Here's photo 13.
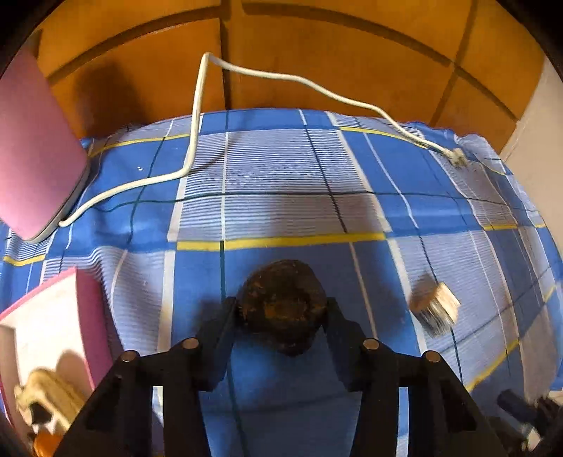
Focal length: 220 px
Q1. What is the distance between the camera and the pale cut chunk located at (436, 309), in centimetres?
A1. 10.9 cm

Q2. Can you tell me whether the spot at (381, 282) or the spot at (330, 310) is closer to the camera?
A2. The spot at (330, 310)

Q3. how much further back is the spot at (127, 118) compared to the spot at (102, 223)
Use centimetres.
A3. 8.4 cm

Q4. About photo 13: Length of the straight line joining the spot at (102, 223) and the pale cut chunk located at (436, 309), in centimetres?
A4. 26.5 cm

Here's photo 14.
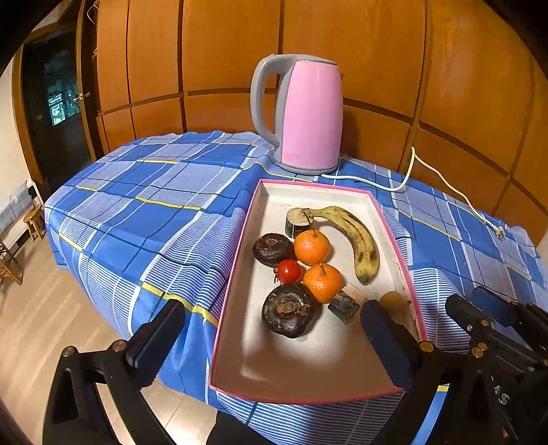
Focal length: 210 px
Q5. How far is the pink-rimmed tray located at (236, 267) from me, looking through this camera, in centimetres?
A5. 20.4 cm

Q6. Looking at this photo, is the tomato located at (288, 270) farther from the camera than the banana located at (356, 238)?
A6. No

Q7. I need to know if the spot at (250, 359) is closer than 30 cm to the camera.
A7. Yes

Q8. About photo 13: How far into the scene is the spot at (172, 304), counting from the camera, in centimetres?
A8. 11.9 cm

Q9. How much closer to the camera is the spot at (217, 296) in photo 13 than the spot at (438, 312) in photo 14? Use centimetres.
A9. 5.0 cm

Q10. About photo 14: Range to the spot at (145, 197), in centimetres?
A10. 34.7 cm

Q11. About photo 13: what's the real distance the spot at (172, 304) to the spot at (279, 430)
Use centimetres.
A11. 9.9 cm

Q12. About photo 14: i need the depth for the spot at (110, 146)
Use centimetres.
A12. 90.5 cm

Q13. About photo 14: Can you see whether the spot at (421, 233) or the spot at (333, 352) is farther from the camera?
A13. The spot at (421, 233)

